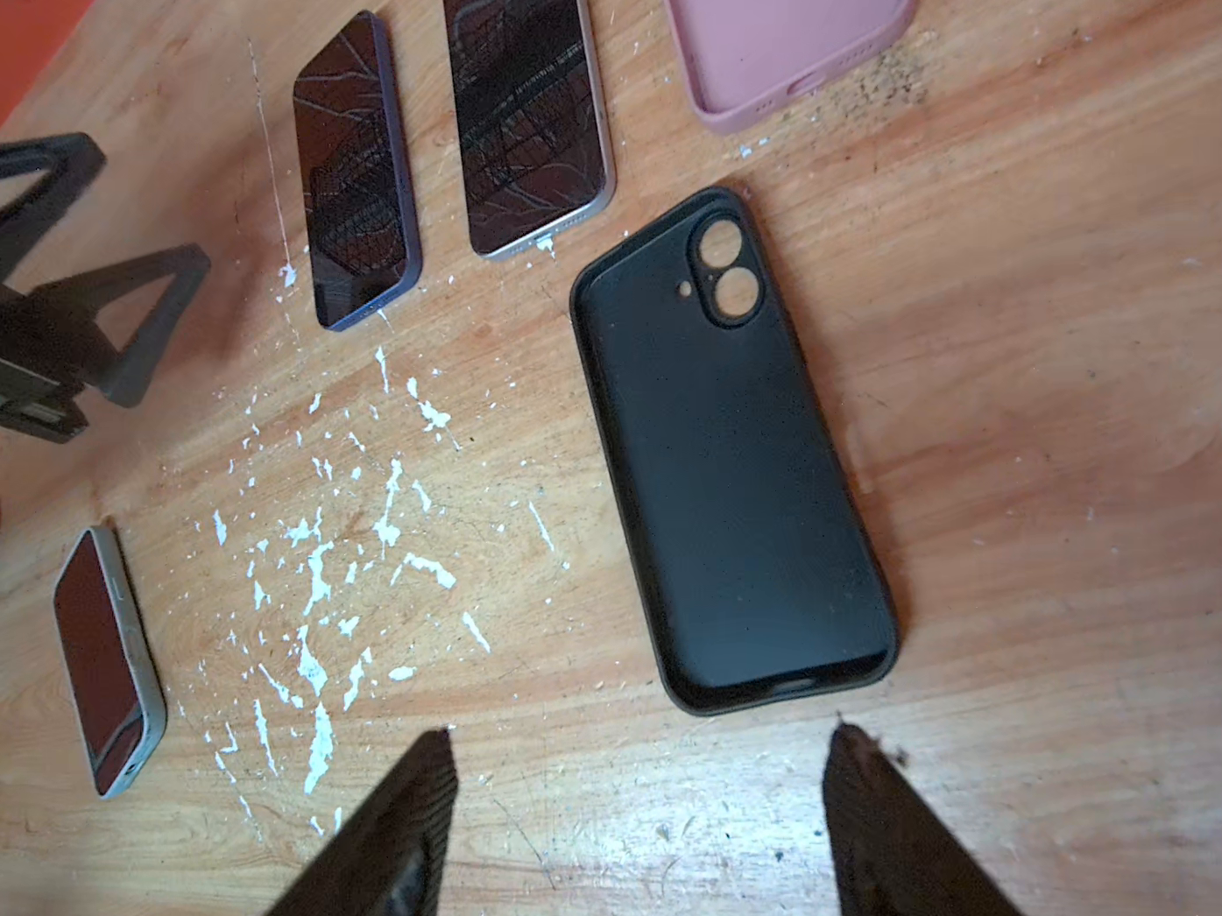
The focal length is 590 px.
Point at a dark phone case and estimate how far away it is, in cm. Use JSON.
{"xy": [768, 607], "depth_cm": 18.0}
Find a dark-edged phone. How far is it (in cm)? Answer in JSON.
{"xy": [348, 118], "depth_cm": 30.3}
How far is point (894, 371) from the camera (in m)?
0.173
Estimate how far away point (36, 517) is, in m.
0.465
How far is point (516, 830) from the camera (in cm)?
21.9
